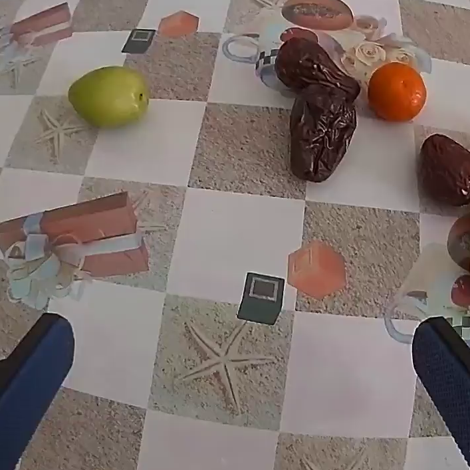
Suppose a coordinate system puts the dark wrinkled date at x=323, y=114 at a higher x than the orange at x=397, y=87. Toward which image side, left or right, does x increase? left
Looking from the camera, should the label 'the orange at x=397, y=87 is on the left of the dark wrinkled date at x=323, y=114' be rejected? yes
